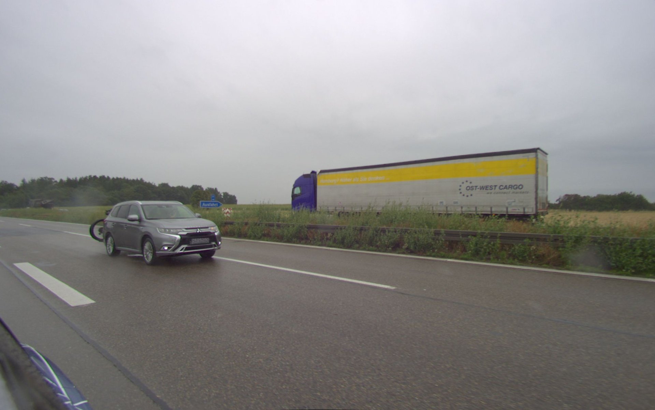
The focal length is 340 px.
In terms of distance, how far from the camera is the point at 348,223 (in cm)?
1214

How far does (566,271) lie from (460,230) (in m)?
2.99

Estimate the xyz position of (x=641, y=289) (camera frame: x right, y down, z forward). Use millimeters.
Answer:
(6547, 1699, 6980)

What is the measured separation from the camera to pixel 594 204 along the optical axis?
45.7 ft

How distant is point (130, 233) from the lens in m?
9.99

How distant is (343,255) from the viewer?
9997 millimetres

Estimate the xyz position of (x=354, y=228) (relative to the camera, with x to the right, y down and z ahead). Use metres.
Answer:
(1.16, 0.85, 12.13)

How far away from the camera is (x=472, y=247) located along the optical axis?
9.26 metres

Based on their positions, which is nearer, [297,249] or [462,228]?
[462,228]

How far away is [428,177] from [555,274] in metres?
11.2

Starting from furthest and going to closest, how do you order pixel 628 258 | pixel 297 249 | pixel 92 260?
pixel 297 249 > pixel 92 260 > pixel 628 258

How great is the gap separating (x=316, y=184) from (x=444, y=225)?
1457 centimetres

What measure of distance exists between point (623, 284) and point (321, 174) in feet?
60.3

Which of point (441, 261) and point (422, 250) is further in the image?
point (422, 250)

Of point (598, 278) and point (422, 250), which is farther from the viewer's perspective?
point (422, 250)

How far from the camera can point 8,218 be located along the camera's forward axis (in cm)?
6453

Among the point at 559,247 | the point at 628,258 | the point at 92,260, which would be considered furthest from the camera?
the point at 92,260

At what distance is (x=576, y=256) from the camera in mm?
7757

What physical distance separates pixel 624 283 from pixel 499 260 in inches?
94.4

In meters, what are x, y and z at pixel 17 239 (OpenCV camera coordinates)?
(-15.14, 1.73, 16.90)

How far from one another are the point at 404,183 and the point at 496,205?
502cm

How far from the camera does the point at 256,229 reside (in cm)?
1557

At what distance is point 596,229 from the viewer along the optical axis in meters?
7.95
